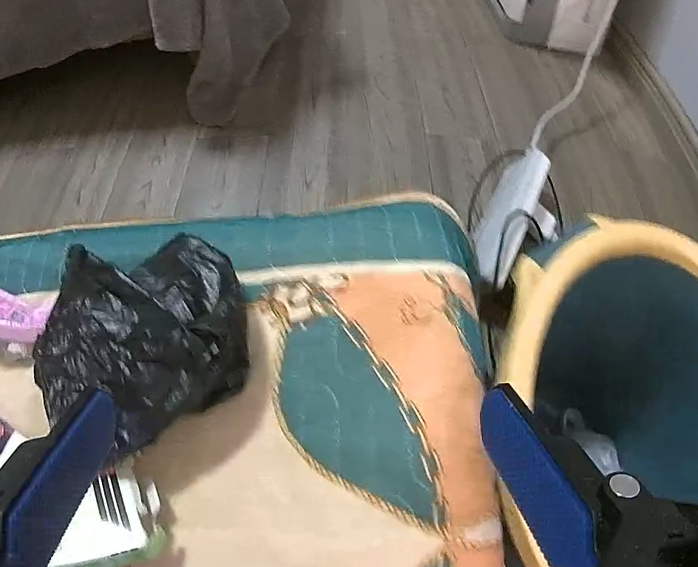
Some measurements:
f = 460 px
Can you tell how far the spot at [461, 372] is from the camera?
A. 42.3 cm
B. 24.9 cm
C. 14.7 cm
B
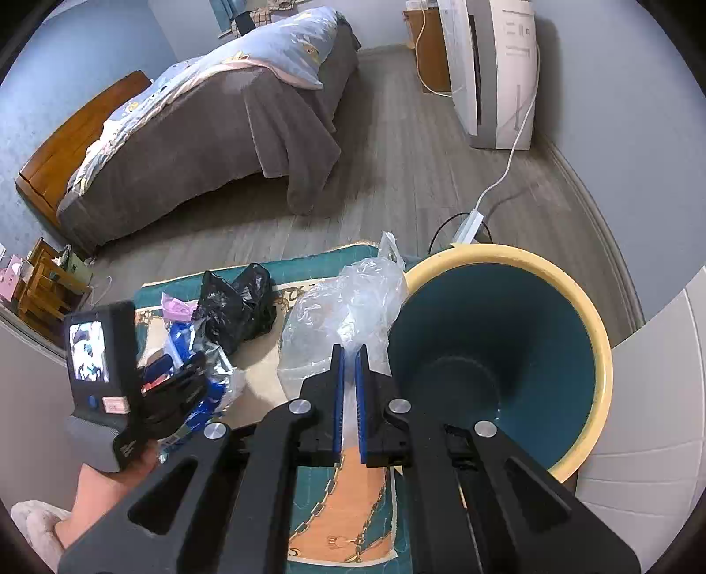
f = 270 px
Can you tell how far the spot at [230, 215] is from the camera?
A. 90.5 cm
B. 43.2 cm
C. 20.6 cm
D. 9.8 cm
A
